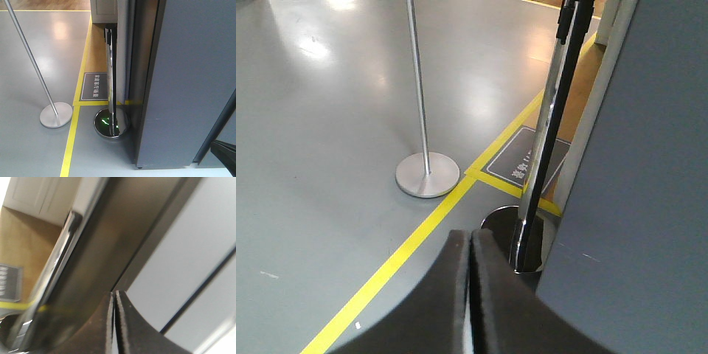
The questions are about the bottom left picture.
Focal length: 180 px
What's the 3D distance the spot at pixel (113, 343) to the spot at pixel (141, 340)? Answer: Best guess: 87.8 centimetres.
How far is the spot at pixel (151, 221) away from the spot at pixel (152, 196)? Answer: They're about 3.6 centimetres apart.
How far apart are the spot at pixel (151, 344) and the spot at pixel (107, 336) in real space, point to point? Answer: My estimate is 1.6 centimetres.
